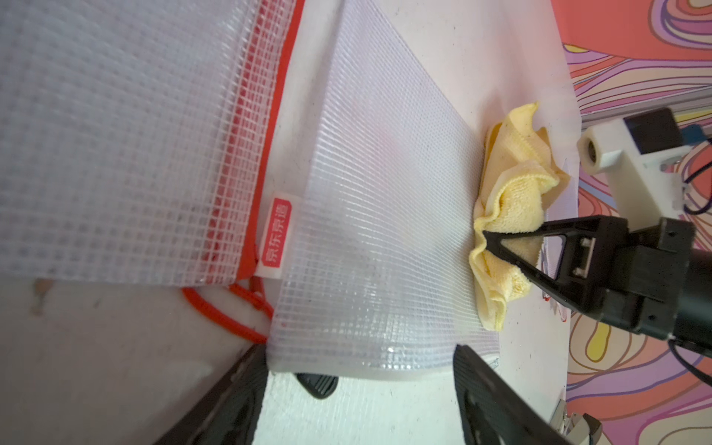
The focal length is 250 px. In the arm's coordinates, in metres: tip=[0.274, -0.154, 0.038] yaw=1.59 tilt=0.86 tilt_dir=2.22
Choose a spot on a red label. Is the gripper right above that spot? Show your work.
Red label: at (276, 237)
Going straight down, the gripper lands at: (333, 345)
Error right in the image ≈ -0.021 m
Error up in the image ≈ 0.043 m
Image right, in the arm's axes = (cos(yaw), sin(yaw)) = (cos(1.59), sin(1.59)) = (-0.019, 1.000)
Image up, in the arm's axes = (-sin(yaw), cos(yaw)) = (-1.000, -0.019)
Move = error right × image right + error up × image up = -0.021 × (-0.019, 1.000) + 0.043 × (-1.000, -0.019) = (-0.043, -0.022) m
New position = tip + move = (0.274, -0.154) + (-0.043, -0.022) = (0.231, -0.176) m
Distance to move = √((-0.043)² + (-0.022)²) = 0.048 m
Lined up (within 0.02 m)? 0.048 ≥ 0.02, so no
